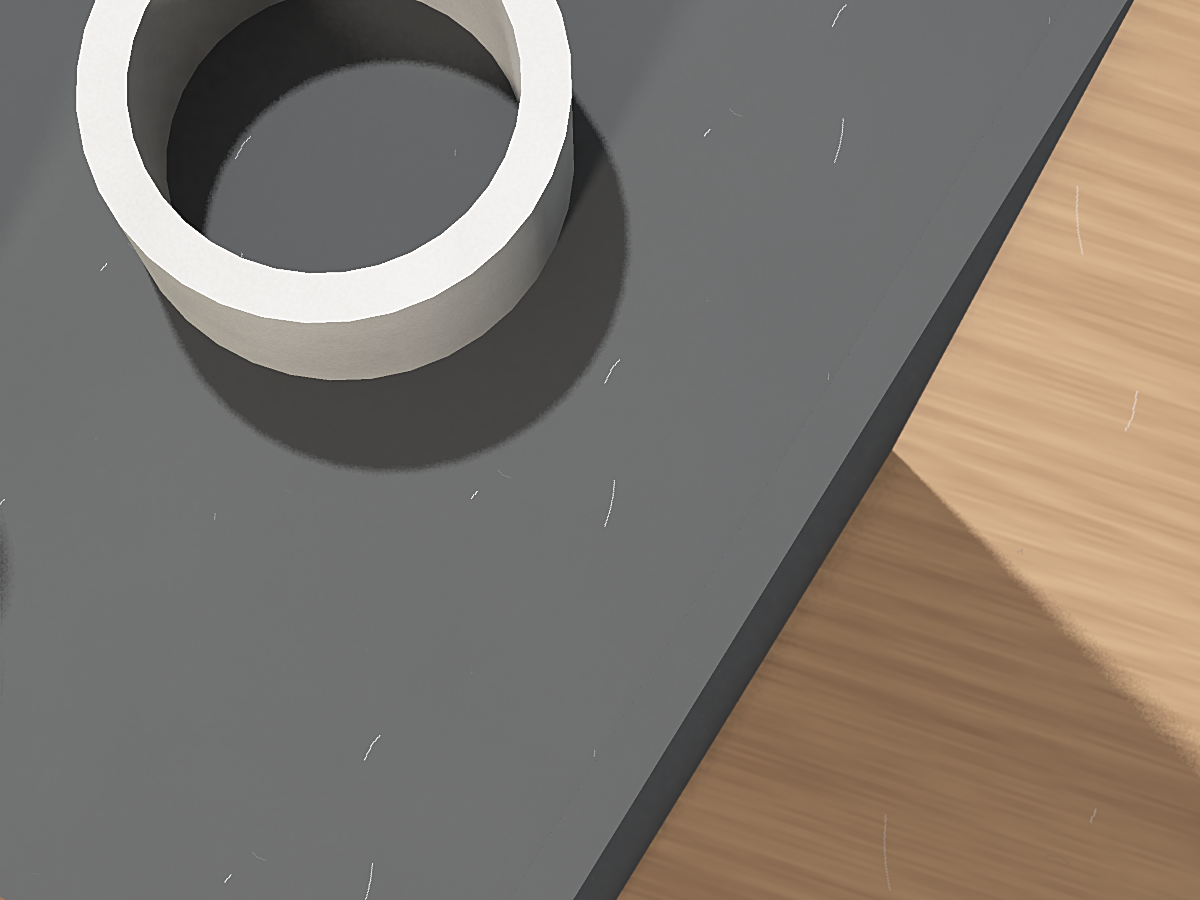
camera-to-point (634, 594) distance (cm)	54.2
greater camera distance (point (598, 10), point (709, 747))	point (709, 747)
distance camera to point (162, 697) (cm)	53.8
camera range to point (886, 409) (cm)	63.9
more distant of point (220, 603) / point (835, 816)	point (835, 816)
